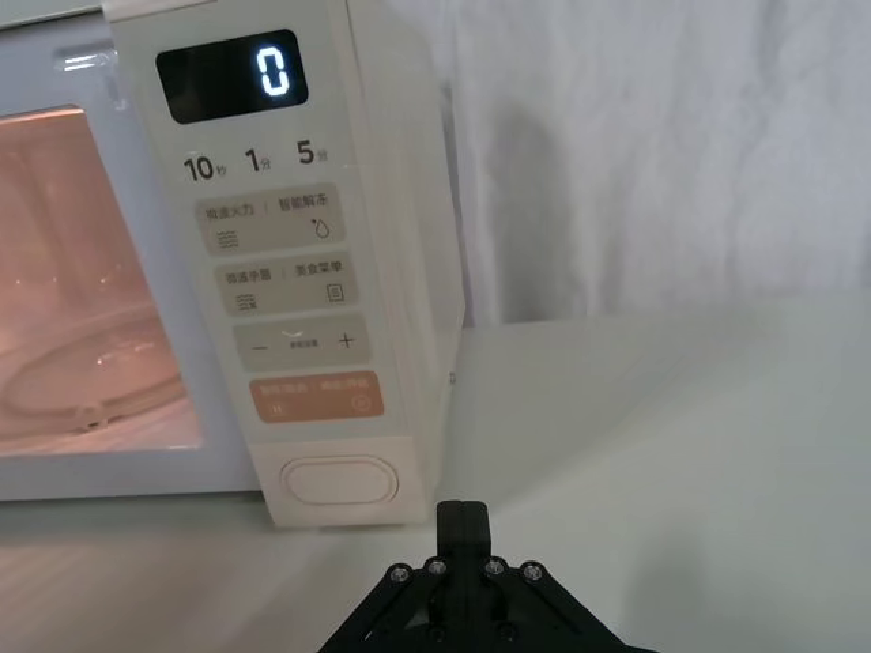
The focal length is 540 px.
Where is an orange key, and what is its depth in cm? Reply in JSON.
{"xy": [316, 397], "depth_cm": 23.4}
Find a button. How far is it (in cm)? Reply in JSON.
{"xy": [338, 482], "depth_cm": 25.3}
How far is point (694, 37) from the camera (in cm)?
45.8
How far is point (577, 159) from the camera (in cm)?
50.6
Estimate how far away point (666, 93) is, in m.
0.476
